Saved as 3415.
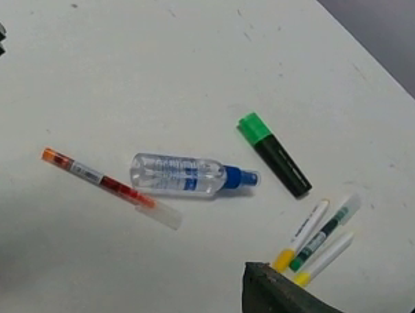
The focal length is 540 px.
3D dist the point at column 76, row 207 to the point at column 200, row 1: 14.7 in
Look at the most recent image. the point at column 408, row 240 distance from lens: 25.0 in
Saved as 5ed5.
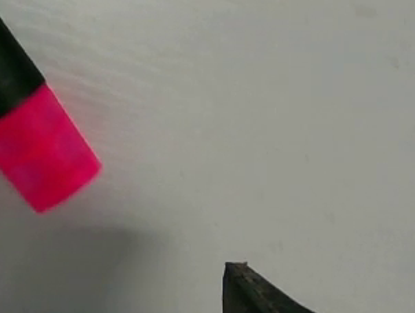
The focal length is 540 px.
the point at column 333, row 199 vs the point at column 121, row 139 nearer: the point at column 121, row 139
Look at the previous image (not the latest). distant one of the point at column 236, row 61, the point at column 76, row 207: the point at column 236, row 61
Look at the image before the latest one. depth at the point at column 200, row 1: 28.6 in
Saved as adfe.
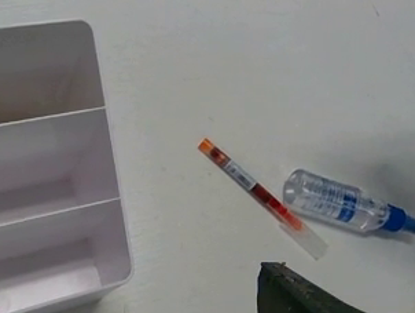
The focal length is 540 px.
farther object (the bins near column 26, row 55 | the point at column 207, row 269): the point at column 207, row 269
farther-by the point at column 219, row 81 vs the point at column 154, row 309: 4.4 in
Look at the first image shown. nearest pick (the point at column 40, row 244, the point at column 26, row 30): the point at column 40, row 244
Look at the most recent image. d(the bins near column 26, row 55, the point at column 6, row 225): 4.0 in
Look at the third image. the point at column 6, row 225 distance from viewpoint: 11.5 in
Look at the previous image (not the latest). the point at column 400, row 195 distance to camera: 9.3 in
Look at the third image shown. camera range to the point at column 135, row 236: 16.4 in
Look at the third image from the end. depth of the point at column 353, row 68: 31.3 in
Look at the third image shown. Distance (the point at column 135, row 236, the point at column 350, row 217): 7.7 in
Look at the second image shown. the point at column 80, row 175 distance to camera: 6.4 in
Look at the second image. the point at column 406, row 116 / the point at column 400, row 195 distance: 1.3 in
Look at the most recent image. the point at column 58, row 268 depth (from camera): 14.9 in
